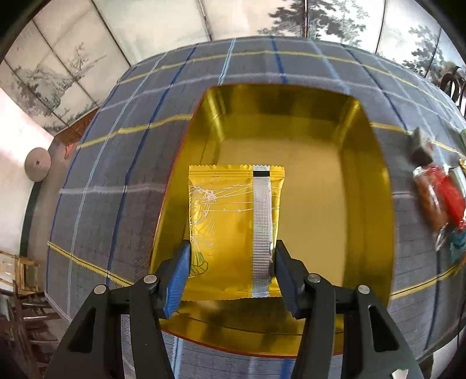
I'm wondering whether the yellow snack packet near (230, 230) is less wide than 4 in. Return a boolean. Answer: True
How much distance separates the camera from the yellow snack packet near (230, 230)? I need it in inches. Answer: 4.3 in
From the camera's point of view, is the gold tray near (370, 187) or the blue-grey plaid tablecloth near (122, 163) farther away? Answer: The blue-grey plaid tablecloth
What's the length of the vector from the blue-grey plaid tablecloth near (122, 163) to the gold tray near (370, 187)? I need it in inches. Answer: 12.0 in
